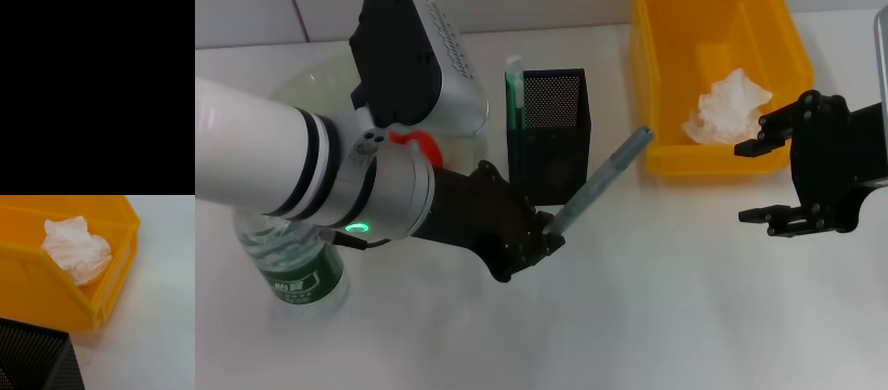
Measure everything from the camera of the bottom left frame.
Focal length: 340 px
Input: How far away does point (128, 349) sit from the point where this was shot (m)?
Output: 0.333 m.
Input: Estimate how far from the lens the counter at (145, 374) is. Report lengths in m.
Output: 0.312 m.
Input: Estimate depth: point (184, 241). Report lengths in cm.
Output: 43.7 cm.
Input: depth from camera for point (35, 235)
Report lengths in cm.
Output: 43.0 cm.
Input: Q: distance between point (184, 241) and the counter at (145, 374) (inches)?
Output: 8.0 in.
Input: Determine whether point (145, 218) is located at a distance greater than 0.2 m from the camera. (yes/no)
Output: Yes.
